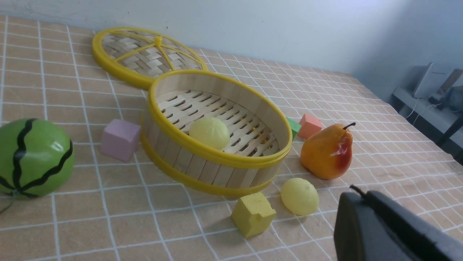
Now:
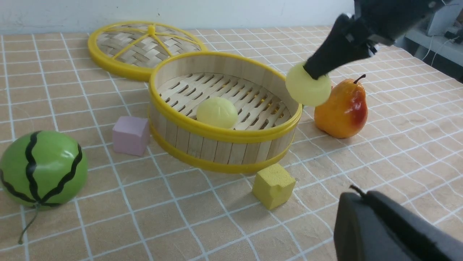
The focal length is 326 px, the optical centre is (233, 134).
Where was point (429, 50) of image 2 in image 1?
[413, 110]
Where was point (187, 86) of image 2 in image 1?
[184, 101]
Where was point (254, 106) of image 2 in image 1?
[246, 132]
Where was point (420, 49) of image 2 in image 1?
[404, 108]
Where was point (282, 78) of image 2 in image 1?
[277, 111]
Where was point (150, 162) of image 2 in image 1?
[135, 169]
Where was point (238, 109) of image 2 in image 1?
[230, 132]
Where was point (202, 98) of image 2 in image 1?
[197, 115]
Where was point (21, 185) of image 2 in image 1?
[5, 169]
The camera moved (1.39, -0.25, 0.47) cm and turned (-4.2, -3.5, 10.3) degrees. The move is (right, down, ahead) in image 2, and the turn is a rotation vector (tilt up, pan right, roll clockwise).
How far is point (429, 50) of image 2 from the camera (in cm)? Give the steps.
Same point in image 1: (413, 110)
Lens distortion: small
Without the rotation = (413, 110) rotated by (4.2, 3.5, -10.3) degrees = (432, 49)
Shift in x = 432 - 429 = 3 px, too small to triangulate
Depth ≈ 128.3 cm
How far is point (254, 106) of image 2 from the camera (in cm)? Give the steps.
Same point in image 1: (246, 132)
Lens distortion: small
Without the rotation = (246, 132) rotated by (4.2, 3.5, -10.3) degrees = (263, 104)
Shift in x = 263 - 254 = 9 px, too small to triangulate
Depth ≈ 51.4 cm
